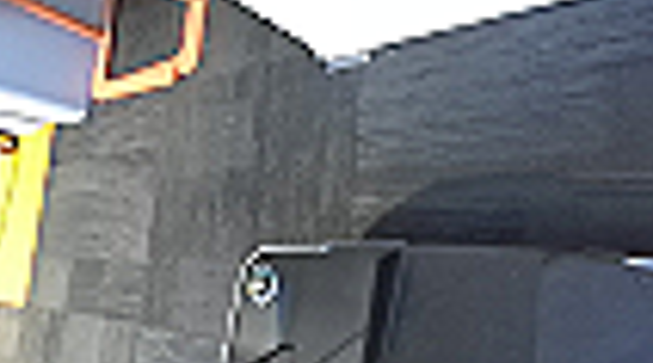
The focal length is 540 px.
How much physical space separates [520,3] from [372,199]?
41.6 centimetres

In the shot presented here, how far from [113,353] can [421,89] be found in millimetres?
1027

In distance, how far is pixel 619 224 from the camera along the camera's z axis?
77.3cm

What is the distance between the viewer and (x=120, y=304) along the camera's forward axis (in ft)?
4.568

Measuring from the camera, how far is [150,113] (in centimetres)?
147.8

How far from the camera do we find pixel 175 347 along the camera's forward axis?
1.237 m

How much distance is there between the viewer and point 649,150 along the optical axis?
76.8 cm

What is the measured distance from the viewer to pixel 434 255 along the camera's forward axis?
69.4 centimetres

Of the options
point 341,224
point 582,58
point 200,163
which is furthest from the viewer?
point 200,163

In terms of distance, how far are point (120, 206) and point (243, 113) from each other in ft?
1.632

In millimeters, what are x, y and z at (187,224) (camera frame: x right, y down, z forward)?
(-340, 106, 1299)

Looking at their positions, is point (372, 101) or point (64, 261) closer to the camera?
point (372, 101)

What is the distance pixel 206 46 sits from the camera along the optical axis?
1389 millimetres

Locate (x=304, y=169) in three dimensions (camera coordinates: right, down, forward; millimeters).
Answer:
(-46, -25, 1115)

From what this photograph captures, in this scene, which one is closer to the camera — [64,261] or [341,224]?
[341,224]

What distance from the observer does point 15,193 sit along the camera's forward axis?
1807 millimetres

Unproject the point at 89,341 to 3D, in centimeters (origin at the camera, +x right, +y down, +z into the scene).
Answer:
(-65.4, 44.2, 144.3)

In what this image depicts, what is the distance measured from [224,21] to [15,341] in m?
1.235

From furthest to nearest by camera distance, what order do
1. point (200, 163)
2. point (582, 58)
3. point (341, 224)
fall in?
point (200, 163) → point (341, 224) → point (582, 58)

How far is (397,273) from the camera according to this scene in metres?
0.702

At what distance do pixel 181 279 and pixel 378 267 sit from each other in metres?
0.729

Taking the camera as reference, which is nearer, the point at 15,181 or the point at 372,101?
the point at 372,101

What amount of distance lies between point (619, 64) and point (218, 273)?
863 millimetres
